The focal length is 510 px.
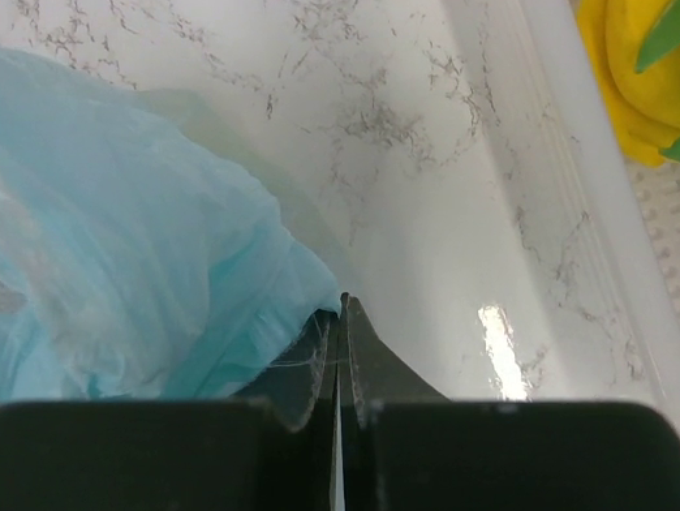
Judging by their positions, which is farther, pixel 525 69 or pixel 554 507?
pixel 525 69

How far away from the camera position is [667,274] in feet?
0.79

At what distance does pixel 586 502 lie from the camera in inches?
1.18

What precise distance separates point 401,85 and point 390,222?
73 millimetres

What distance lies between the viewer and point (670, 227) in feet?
0.78

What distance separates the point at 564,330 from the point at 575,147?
5.00 inches

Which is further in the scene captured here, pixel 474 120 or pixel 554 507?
pixel 474 120

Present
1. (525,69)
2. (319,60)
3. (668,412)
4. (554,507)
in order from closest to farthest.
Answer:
(554,507) → (668,412) → (525,69) → (319,60)

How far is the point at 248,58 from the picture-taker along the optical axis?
0.28 m

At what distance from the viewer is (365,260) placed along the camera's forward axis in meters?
0.27

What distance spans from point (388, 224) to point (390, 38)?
0.330 feet

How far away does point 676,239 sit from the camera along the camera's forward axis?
238 mm

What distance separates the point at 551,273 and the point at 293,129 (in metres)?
0.15

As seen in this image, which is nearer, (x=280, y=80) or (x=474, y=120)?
(x=474, y=120)

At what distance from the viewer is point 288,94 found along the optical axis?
0.917 feet

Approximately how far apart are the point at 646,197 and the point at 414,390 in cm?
21.4

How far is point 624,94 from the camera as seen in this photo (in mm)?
198

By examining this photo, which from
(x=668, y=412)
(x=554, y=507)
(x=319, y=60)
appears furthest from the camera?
(x=319, y=60)

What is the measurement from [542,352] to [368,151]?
13.6cm

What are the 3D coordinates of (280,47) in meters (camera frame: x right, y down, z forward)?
(-0.033, -0.116, 0.281)

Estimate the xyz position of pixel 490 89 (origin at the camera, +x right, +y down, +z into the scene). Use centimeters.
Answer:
(7.8, -8.6, 25.9)

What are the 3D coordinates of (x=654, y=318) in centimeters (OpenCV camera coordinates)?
(9.0, 1.8, 14.4)

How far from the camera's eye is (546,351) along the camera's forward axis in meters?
0.25
